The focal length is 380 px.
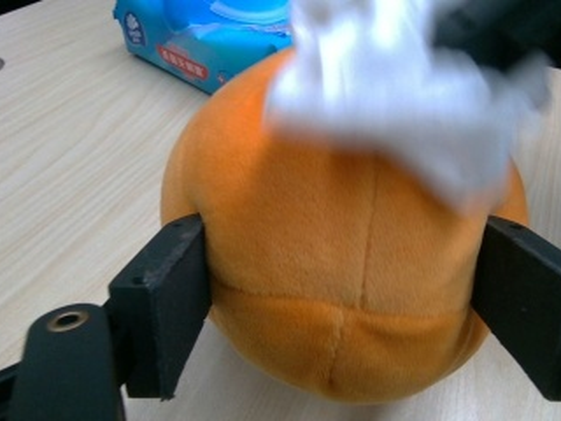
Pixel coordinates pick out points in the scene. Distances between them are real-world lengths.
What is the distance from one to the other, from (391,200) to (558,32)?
5.3 cm

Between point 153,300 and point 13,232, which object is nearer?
point 153,300

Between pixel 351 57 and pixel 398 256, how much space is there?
40 mm

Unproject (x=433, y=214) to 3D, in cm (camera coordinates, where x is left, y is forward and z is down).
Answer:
(-3.0, 7.3, 0.1)

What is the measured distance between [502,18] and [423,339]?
7.5 centimetres

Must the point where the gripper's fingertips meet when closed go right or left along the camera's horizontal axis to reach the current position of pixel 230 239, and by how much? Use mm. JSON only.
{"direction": "left", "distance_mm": 28}

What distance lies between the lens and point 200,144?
87 mm

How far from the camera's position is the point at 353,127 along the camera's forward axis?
6.2cm

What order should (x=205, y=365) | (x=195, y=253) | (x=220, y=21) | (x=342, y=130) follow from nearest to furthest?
(x=342, y=130) < (x=195, y=253) < (x=205, y=365) < (x=220, y=21)

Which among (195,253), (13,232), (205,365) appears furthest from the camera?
(13,232)

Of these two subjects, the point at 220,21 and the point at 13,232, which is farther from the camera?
the point at 220,21

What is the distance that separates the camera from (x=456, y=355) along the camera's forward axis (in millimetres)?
87

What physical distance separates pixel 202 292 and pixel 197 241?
12mm

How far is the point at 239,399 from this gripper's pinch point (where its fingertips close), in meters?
0.090

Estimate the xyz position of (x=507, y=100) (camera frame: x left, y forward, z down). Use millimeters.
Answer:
(-49, 79, -24)

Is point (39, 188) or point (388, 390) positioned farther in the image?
point (39, 188)

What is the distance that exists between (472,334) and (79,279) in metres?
0.183

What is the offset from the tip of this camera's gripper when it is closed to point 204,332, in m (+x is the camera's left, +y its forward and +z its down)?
(0.052, 0.063, 0.048)

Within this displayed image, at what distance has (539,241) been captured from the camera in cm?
7.7

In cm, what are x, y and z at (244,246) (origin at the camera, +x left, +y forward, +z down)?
(0.7, 8.1, 0.8)

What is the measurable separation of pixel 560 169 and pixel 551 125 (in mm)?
54

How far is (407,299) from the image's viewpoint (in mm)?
86

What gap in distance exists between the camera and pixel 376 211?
0.237 feet

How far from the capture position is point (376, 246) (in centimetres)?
7.4

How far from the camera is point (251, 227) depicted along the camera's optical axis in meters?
0.079

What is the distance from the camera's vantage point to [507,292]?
79mm

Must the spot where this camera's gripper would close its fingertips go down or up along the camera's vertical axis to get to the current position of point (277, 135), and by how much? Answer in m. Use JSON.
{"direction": "up", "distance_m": 0.022}
